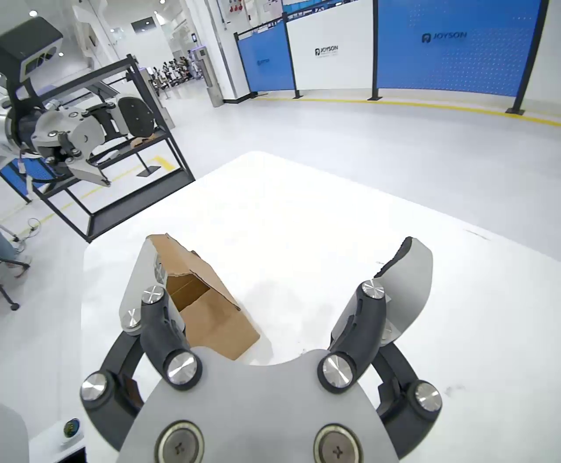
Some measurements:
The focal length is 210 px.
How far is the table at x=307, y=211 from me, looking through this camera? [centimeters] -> 42.7 cm
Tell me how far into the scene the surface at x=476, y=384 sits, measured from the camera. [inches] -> 7.1 in
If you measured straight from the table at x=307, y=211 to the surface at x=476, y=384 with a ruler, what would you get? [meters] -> 0.333 m
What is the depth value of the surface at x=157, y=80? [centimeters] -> 444.4 cm
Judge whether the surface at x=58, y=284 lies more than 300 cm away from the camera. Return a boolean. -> false
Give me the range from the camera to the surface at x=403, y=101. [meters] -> 2.303 m
